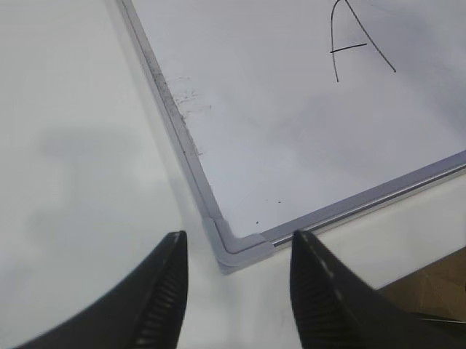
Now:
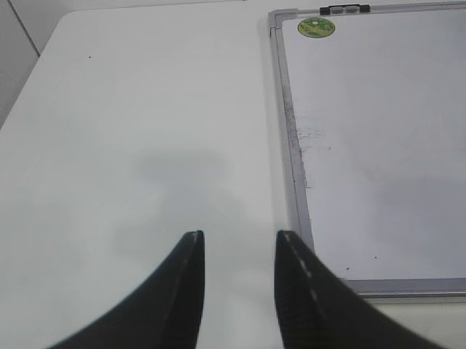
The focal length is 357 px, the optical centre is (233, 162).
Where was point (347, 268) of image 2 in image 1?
[257, 222]
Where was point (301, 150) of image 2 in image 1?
[183, 117]
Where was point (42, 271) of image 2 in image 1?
out of view
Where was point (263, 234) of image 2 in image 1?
[169, 217]
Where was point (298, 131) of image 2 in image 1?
[173, 97]
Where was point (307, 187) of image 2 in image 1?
[199, 154]
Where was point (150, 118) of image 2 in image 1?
[0, 129]
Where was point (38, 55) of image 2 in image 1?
out of view
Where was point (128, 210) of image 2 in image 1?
[7, 245]
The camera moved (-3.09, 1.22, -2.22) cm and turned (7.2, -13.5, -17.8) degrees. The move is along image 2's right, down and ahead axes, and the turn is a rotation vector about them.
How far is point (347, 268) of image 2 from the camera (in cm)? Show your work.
In image 1: (257, 222)
Lens distortion: small
Without the rotation = (257, 222) rotated by (-7.2, 13.5, 17.8) degrees = (317, 291)
Parallax in x = 317 − 347 = -30 px
Pixels from centre = 317 − 233 = 84 px
Depth = (focal length × move right − pixels from centre × move ahead) ÷ parallax = (357 × (-3.09) − 84 × (-2.22)) ÷ (-30) = (-1103.13 − (-186.48)) ÷ (-30) = -916.65 ÷ (-30) = 30.6 cm
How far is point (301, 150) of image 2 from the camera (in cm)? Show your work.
In image 1: (183, 117)
Lens distortion: small
Without the rotation = (183, 117) rotated by (-7.2, 13.5, 17.8) degrees = (275, 162)
Parallax in x = 275 − 301 = -26 px
Pixels from centre = 275 − 233 = 42 px
Depth = (focal length × move right − pixels from centre × move ahead) ÷ parallax = (357 × (-3.09) − 42 × (-2.22)) ÷ (-26) = (-1103.13 − (-93.24)) ÷ (-26) = -1009.89 ÷ (-26) = 38.8 cm
